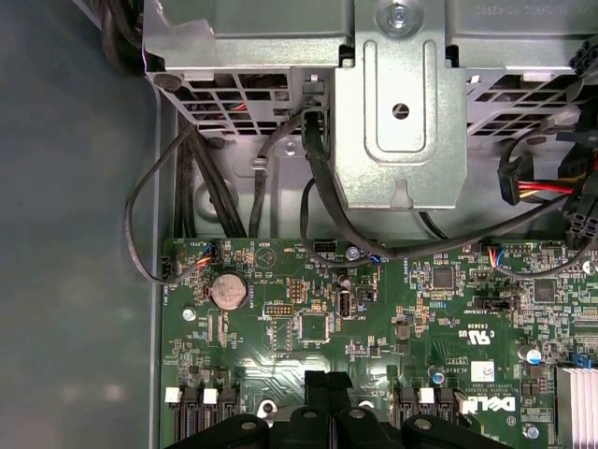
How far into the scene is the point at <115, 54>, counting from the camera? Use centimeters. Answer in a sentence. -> Relative to the camera, the point at <115, 54> sits at a depth of 15.2 cm.
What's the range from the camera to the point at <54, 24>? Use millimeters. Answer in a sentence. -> Along the camera's viewing axis, the point at <54, 24> is 127 mm out.
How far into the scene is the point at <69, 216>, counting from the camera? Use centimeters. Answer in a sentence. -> Along the camera's viewing axis, the point at <69, 216> is 13.5 cm out.
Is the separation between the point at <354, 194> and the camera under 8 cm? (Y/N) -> N
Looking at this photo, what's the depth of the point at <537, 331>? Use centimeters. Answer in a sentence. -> In camera coordinates, the point at <537, 331> has a depth of 20.9 cm.
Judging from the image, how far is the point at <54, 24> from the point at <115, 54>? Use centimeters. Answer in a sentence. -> The point at <115, 54> lies at a distance from the point at <54, 24> of about 2.7 cm.
